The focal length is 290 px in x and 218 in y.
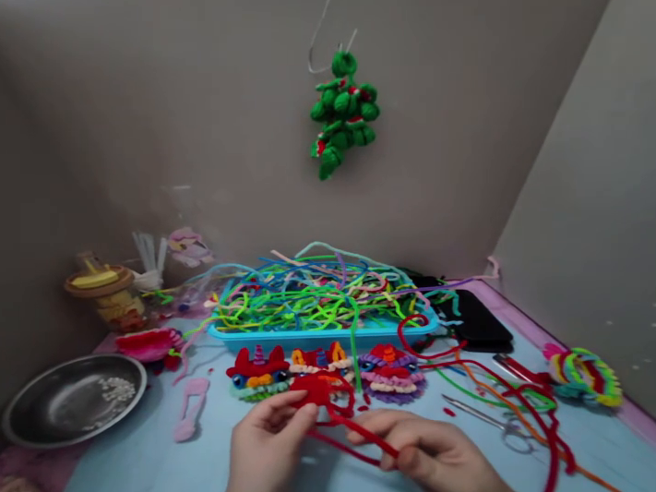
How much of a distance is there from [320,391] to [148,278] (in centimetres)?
45.1

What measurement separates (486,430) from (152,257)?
2.152 ft

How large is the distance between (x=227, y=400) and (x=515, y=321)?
0.521 metres

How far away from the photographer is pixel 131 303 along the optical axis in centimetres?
43.2

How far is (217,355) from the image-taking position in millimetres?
435

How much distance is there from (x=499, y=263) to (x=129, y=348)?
0.691 meters

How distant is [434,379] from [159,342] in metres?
0.412

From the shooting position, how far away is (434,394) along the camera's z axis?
36.7 centimetres

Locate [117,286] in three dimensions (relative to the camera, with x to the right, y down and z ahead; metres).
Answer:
(-0.318, 0.081, 0.407)

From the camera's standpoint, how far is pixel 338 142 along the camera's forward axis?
1.420ft

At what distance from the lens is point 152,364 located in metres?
0.389

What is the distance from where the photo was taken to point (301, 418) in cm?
25.3

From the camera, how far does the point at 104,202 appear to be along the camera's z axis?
57.0cm

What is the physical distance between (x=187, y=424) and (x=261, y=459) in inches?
6.07

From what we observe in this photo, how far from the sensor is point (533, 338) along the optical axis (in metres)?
0.491

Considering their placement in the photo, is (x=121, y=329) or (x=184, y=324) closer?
(x=121, y=329)

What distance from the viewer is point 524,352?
45.1cm

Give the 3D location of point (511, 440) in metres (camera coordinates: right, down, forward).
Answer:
(0.214, 0.302, 0.312)

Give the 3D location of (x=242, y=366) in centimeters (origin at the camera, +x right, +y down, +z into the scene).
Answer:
(-11.9, 22.2, 36.6)
